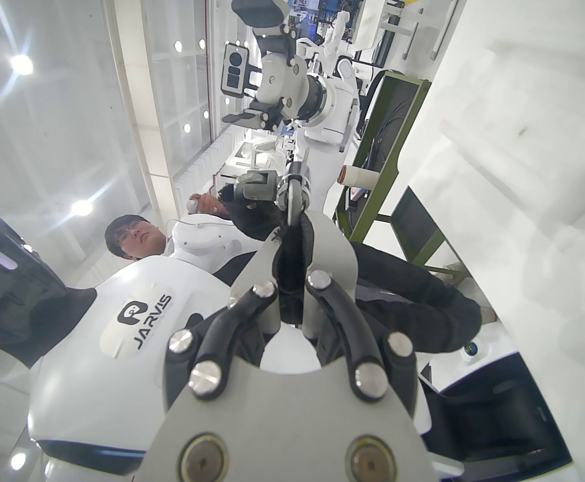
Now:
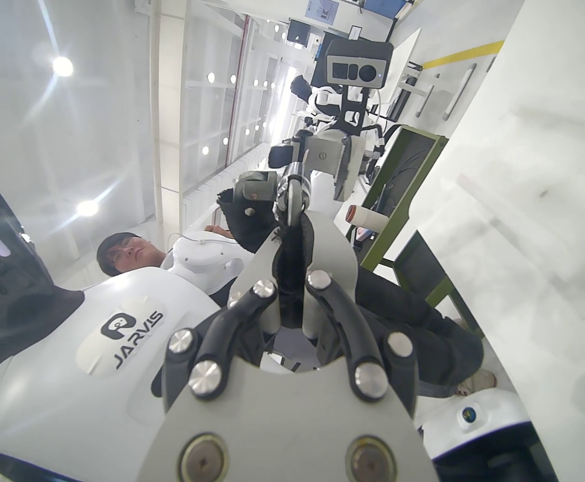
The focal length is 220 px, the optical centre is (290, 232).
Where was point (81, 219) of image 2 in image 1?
[77, 218]
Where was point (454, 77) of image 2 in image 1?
[438, 11]
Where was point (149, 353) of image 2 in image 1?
[165, 331]
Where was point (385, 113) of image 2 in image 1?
[370, 59]
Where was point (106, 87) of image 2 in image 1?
[71, 78]
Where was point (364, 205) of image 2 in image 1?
[354, 164]
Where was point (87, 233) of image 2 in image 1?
[88, 231]
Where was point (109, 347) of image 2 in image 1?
[127, 332]
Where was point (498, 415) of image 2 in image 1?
[498, 346]
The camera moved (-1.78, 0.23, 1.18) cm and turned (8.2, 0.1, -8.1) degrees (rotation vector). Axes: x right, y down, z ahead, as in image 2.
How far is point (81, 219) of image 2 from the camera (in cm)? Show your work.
Same point in image 1: (77, 218)
Lens distortion: too large to triangulate
Depth ≈ 362.8 cm
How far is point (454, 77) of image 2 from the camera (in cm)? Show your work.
Same point in image 1: (438, 11)
Lens distortion: too large to triangulate
Depth ≈ 185.1 cm
